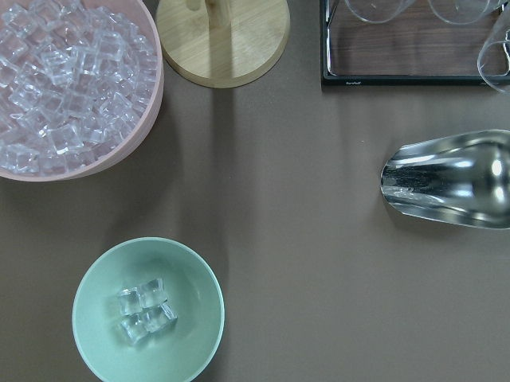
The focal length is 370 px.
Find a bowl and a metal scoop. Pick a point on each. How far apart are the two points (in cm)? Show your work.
Bowl: at (191, 318), depth ≈ 38.1 cm
Metal scoop: at (454, 179), depth ≈ 36.7 cm
Gap in the image plane ≈ 30.1 cm
Depth gap = 38.1 - 36.7 = 1.4 cm
Straight-line distance = √(gap in the image plane² + depth gap²) = √(30.1² + 1.4²) = 30.1 cm
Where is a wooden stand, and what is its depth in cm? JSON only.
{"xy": [223, 40], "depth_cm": 40.6}
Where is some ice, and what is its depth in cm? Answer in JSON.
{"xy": [147, 314], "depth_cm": 37.5}
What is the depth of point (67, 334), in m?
0.382
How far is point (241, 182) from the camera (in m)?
0.397
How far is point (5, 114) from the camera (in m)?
0.352
